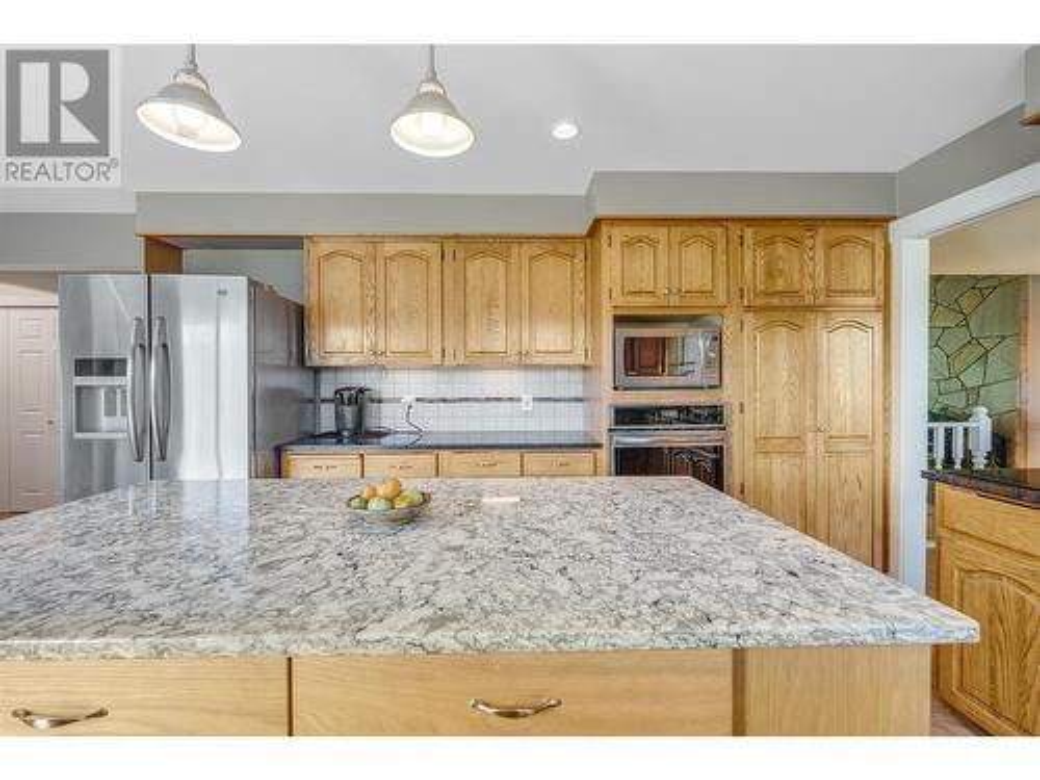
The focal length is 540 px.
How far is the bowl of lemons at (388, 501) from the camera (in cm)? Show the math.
Endpoints: (345, 502), (430, 502)
Real size ≈ 20.6 cm
Size in pixels = 430 − 345 = 85 px
Depth = focal length × real size / size in pixels = 540 × 20.6 / 85 = 130.9 cm
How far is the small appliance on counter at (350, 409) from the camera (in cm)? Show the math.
Endpoints: (351, 385), (351, 438)
Real size ≈ 34.3 cm
Size in pixels = 438 − 385 = 53 px
Depth = focal length × real size / size in pixels = 540 × 34.3 / 53 = 349.5 cm
